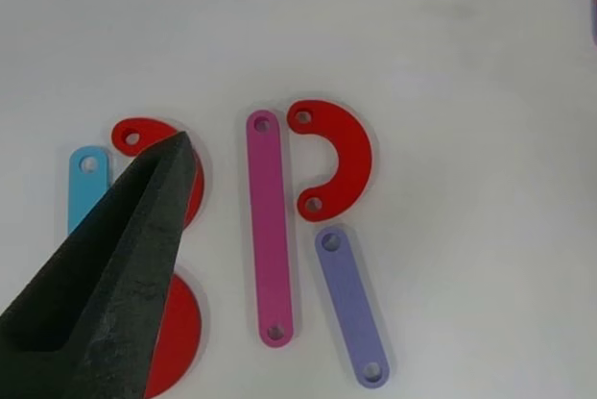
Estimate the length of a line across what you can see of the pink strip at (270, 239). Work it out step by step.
Real span ≈ 13.0 cm
Opposite edges: (262, 110), (277, 347)
Span in pixels = √((277 - 262)² + (347 - 110)²) = 237 px
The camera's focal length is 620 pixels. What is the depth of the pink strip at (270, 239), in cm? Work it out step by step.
Depth = focal length × real span / span in pixels = 620 × 13.0 / 237 = 34.0 cm
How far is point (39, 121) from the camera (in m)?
0.348
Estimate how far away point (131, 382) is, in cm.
8.9
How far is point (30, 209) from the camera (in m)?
0.337
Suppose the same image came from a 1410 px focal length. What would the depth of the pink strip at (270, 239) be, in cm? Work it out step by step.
Depth = focal length × real span / span in pixels = 1410 × 13.0 / 237 = 77.3 cm
